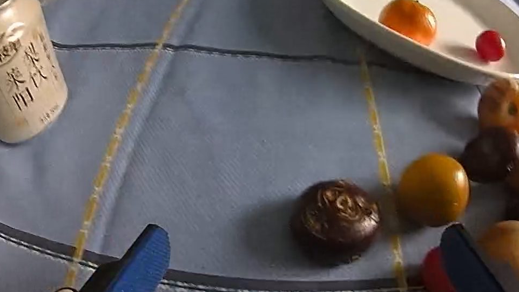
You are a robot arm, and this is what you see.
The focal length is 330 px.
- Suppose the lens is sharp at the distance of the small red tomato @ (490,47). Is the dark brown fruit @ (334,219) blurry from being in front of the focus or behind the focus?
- in front of the focus
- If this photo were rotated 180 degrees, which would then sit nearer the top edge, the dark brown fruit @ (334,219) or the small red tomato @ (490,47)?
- the dark brown fruit
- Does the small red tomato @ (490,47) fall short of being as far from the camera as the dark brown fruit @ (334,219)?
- no
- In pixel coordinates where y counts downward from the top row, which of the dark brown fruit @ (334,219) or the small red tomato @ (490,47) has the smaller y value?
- the small red tomato
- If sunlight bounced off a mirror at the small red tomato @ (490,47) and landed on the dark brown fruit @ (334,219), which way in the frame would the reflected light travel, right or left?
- left
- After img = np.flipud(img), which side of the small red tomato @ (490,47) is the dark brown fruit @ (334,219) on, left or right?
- left
